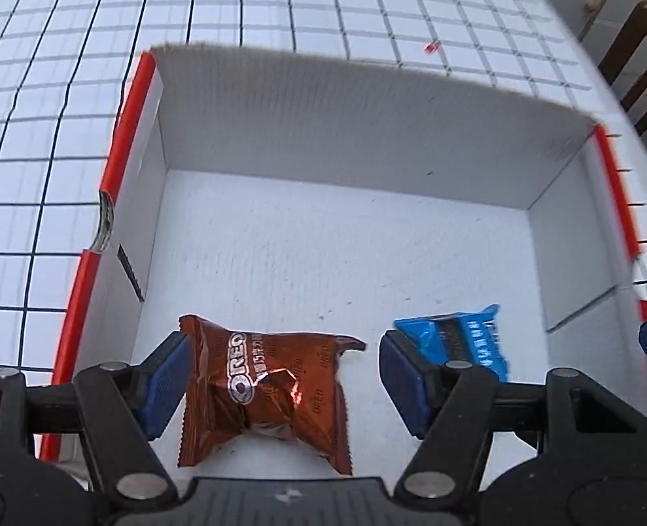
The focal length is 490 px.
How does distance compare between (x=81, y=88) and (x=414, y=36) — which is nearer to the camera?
(x=81, y=88)

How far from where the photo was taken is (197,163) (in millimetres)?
321

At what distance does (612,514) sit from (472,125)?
27.1cm

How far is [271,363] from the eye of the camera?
227mm

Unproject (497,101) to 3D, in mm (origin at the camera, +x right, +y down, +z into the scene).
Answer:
(106, -95, 269)

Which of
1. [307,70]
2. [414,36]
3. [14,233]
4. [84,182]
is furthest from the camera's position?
[414,36]

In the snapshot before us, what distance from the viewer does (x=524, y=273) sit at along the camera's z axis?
34.4cm

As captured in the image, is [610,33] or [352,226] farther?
[610,33]

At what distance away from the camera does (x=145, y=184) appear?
26.1cm

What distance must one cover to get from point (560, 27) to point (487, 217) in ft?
1.128

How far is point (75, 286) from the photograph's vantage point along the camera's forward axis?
6.87 inches

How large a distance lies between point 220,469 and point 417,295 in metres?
0.166

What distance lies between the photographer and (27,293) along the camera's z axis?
27.3 centimetres

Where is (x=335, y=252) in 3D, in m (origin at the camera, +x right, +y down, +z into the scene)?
(0.008, -0.007, 0.324)

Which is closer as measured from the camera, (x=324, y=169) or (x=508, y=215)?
(x=324, y=169)

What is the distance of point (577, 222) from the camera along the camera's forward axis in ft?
0.976

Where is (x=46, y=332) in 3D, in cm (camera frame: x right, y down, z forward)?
(-16.9, 4.6, 26.6)

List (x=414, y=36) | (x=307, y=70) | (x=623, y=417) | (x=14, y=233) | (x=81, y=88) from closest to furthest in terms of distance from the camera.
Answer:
(x=623, y=417) → (x=307, y=70) → (x=14, y=233) → (x=81, y=88) → (x=414, y=36)

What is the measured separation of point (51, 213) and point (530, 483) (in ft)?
1.076

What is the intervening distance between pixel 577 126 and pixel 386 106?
0.130 meters

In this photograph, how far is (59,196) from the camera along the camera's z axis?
1.000 ft

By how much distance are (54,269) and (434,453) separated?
28.5cm

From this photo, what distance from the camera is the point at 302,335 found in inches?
9.69
